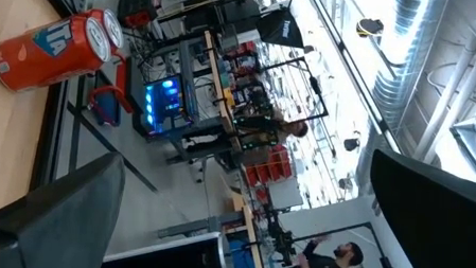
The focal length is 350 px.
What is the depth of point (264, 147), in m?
3.29
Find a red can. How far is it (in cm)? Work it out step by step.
Position in the image: (60, 51)
Edge pixels: (43, 27), (61, 81)
Size in the image = √((61 - 43)² + (81 - 27)²) = 57 px
True size ≈ 6.5 cm
Depth = focal length × true size / size in the image = 350 × 6.5 / 57 = 39.9 cm
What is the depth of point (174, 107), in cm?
318.3
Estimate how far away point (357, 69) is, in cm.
443.6
